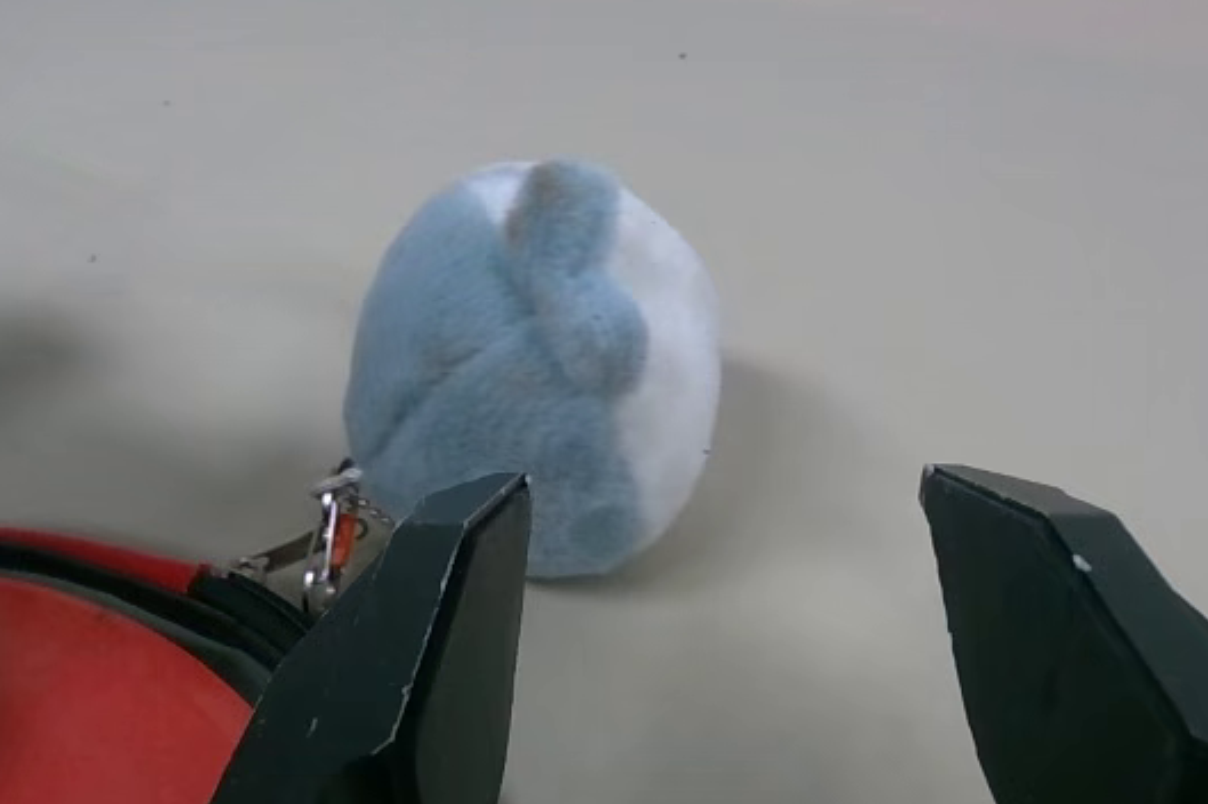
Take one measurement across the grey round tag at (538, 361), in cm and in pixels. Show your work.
Real span ~ 6.6 cm
Edges: (369, 286), (712, 438)
Apparent span = sqrt((712 - 369)**2 + (438 - 286)**2) = 375 px
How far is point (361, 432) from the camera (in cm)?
15.9
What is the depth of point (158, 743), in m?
0.147
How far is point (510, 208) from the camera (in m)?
0.139
